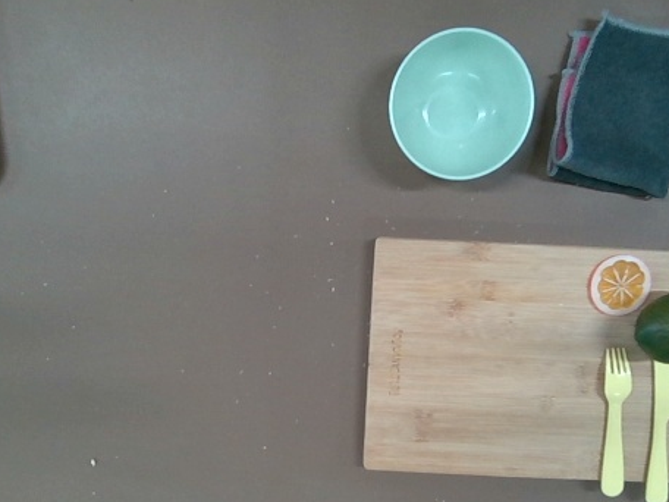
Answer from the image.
The breadth of the orange slice is about 2.2 in.
As the crow flies, the yellow knife located at 666,388 to the orange slice located at 621,279 is 4.7 in.
